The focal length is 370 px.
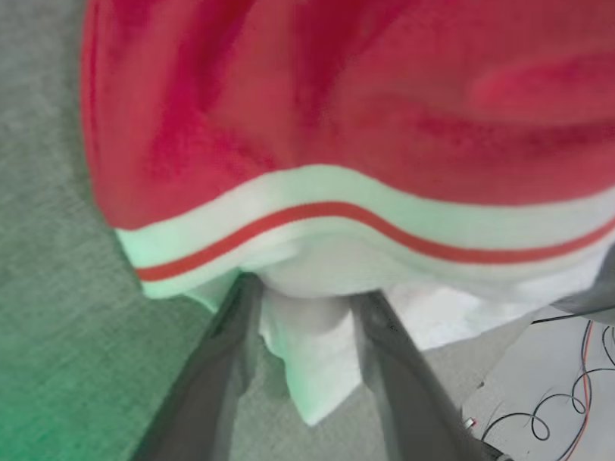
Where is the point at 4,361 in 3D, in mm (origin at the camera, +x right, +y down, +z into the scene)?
(-49, 21, 60)

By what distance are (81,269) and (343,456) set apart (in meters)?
0.101

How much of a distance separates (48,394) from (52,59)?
57mm

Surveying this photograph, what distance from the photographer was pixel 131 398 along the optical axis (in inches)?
2.90

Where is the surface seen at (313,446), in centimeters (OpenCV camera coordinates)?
(0.2, 6.4, 11.1)

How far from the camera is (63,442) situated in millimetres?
70

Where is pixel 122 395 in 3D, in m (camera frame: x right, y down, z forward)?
(-0.036, 0.032, 0.073)

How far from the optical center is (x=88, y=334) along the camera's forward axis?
65 millimetres

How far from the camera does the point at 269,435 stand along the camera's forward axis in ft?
0.328

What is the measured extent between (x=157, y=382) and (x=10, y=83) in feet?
0.193

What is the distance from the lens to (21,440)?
66 millimetres

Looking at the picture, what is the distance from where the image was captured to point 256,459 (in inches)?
3.93

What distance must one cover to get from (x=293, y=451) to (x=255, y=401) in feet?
0.074

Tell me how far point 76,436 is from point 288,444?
5.5cm

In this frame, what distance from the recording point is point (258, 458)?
0.100m

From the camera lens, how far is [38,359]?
0.062 meters

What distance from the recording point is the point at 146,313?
7.1 cm

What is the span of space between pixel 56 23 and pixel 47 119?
13mm
